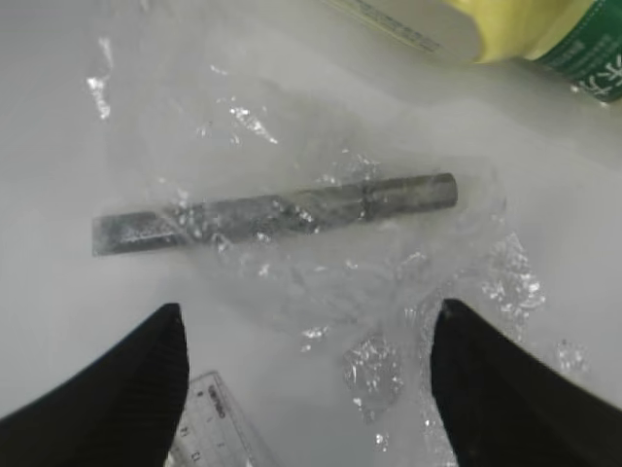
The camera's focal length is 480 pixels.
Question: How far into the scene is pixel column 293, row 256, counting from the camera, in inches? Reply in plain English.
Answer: From where the picture was taken, pixel column 293, row 256 is about 7.1 in away.

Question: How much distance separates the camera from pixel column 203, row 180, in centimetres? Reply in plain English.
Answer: Pixel column 203, row 180 has a depth from the camera of 17.8 cm.

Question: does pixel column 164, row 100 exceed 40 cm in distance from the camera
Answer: nope

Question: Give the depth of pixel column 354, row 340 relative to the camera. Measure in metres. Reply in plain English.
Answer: Pixel column 354, row 340 is at a depth of 0.183 m.

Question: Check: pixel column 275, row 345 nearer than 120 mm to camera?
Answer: nope

